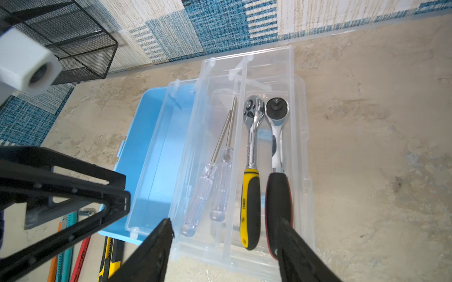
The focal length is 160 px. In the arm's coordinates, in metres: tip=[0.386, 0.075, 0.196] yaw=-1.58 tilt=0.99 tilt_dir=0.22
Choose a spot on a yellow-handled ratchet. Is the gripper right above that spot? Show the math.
Yellow-handled ratchet: at (250, 195)
Where the gripper would land: (243, 229)
Gap right in the image ≈ 0.010 m
Gap up in the image ≈ 0.026 m
Image right, in the arm's axes = (cos(yaw), sin(yaw)) = (cos(-1.58), sin(-1.58)) = (-0.009, -1.000)
Image up, in the arm's axes = (-sin(yaw), cos(yaw)) = (1.000, -0.009)
Move = gap right * image right + gap up * image up = 0.010 * (-0.009, -1.000) + 0.026 * (1.000, -0.009) = (0.026, -0.010) m
Target = tip + move = (0.386, 0.075) + (0.026, -0.010) = (0.412, 0.065) m
Length of the move = sqrt(0.026^2 + (-0.010)^2) = 0.028 m
Lined up (within 0.02 m)? 0.028 >= 0.02, so no
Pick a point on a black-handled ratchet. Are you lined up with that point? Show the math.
Black-handled ratchet: at (278, 195)
Where the gripper would land: (243, 229)
Gap right in the image ≈ 0.034 m
Gap up in the image ≈ 0.025 m
Image right, in the arm's axes = (cos(yaw), sin(yaw)) = (cos(-1.58), sin(-1.58)) = (-0.009, -1.000)
Image up, in the arm's axes = (-sin(yaw), cos(yaw)) = (1.000, -0.009)
Move = gap right * image right + gap up * image up = 0.034 * (-0.009, -1.000) + 0.025 * (1.000, -0.009) = (0.025, -0.034) m
Target = tip + move = (0.386, 0.075) + (0.025, -0.034) = (0.411, 0.041) m
Length of the move = sqrt(0.025^2 + (-0.034)^2) = 0.042 m
Lined up (within 0.02 m)? 0.042 >= 0.02, so no
